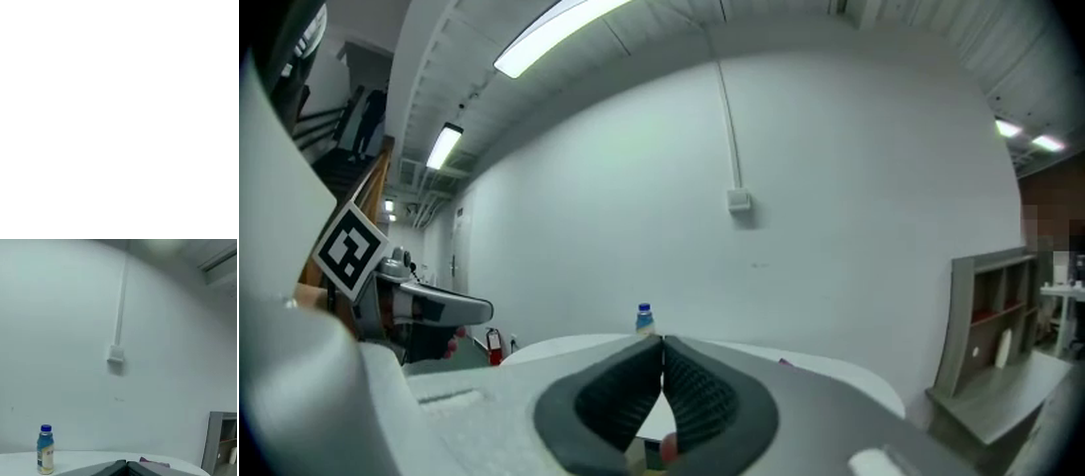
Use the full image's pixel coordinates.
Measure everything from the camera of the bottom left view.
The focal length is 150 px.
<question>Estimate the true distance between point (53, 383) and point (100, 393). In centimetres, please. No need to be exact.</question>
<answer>Around 28 cm</answer>
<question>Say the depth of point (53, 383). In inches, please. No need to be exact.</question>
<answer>Around 31 in</answer>
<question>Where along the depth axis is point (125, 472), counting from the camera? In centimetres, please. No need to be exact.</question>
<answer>Around 9 cm</answer>
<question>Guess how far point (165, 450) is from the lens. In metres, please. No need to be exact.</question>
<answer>Around 0.99 m</answer>
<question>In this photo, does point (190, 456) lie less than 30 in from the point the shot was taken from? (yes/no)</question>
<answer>No</answer>
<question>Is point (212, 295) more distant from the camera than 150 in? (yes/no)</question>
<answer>No</answer>
